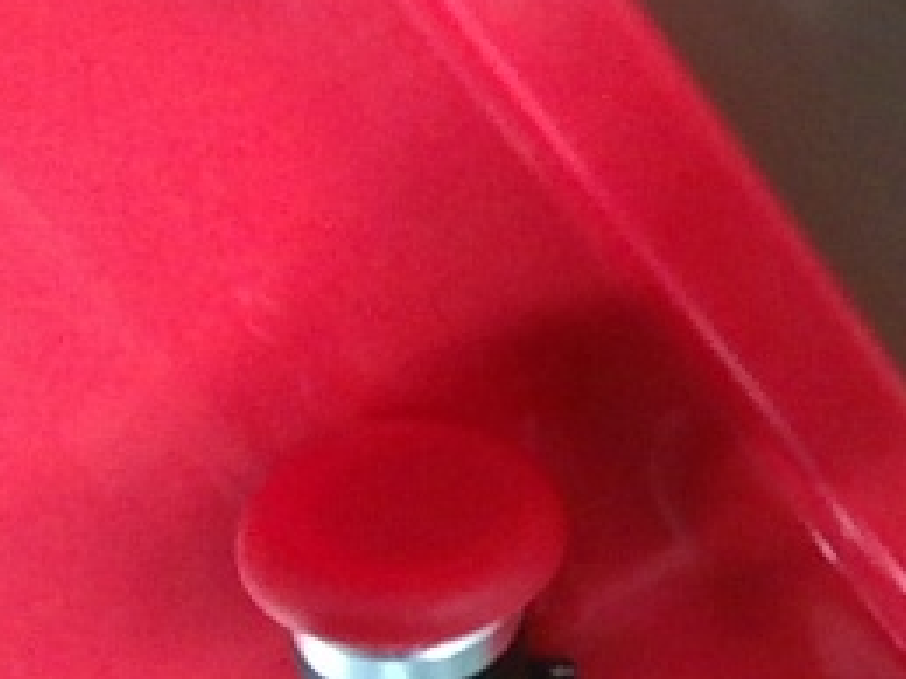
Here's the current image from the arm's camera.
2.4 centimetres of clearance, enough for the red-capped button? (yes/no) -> no
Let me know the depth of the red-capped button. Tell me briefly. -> Looking through the camera, the red-capped button is about 15.9 centimetres away.
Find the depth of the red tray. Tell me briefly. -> The camera is separated from the red tray by 15.8 centimetres.
